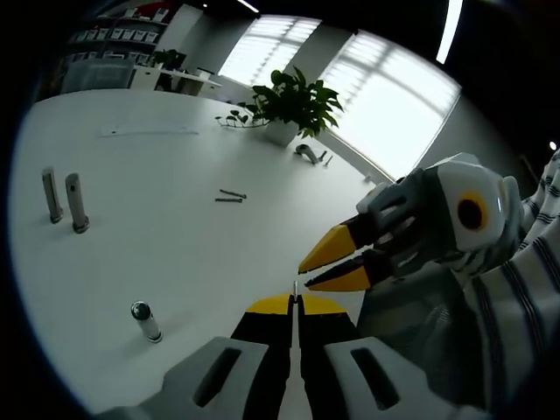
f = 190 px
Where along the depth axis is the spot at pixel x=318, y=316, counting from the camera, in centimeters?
8

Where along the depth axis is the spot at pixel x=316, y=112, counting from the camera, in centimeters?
69

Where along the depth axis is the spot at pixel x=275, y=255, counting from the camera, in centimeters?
26

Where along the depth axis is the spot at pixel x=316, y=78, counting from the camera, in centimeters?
211

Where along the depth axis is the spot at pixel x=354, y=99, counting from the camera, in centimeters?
201

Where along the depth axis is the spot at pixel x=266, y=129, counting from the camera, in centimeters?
76

